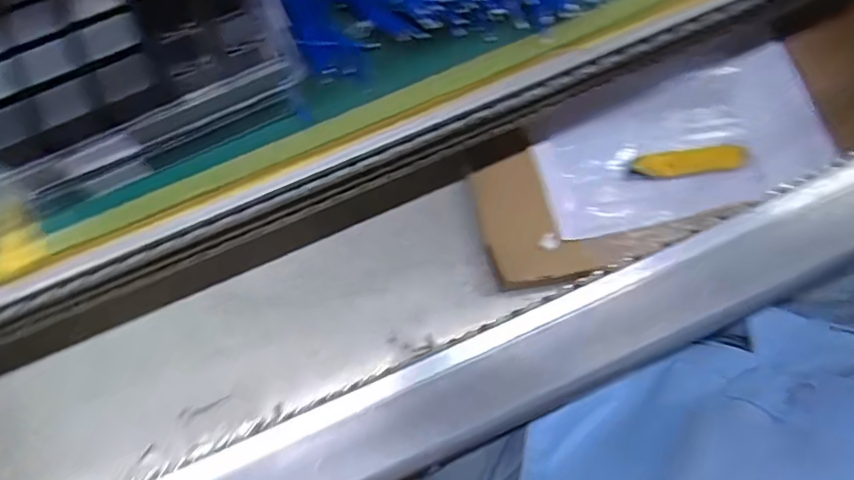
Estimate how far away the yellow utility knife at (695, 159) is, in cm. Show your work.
Opposite edges: (627, 170), (749, 155)
Physical size across the view ≈ 9.7 cm
Apparent size = √((749 - 627)² + (170 - 155)²) = 123 px
Focal length ≈ 540 px
Distance = focal length · physical size / apparent size = 540 · 9.7 / 123 = 42.6 cm
